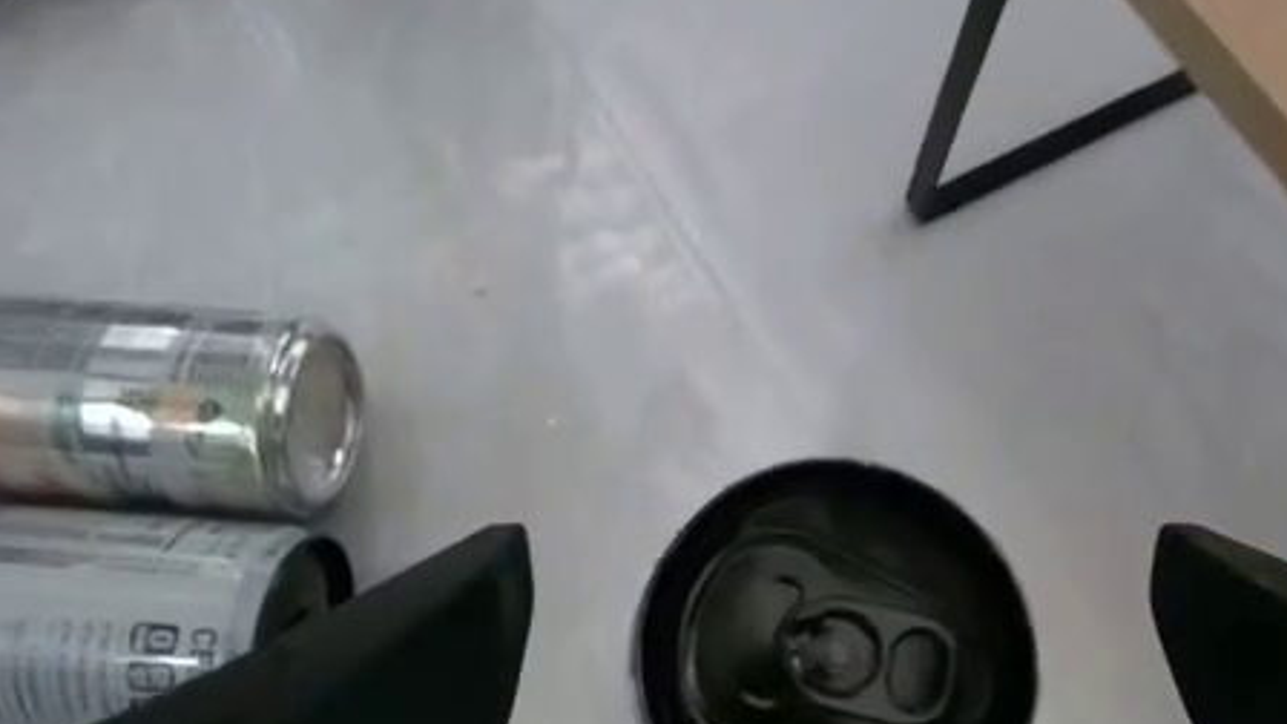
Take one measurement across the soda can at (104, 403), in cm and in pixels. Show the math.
Real size ≈ 5.1 cm
Opposite edges: (97, 500), (112, 305)
Size in the image = sqrt((112 - 97)^2 + (500 - 305)^2) = 196 px
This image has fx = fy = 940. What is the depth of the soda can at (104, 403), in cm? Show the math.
Distance = focal length * real size / size in the image = 940 * 5.1 / 196 = 24.5 cm
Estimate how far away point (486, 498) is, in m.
0.29
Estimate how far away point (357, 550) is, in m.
0.28
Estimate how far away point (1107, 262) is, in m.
0.32
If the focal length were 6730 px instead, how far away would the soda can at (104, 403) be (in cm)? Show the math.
Distance = focal length * real size / size in the image = 6730 * 5.1 / 196 = 175.1 cm
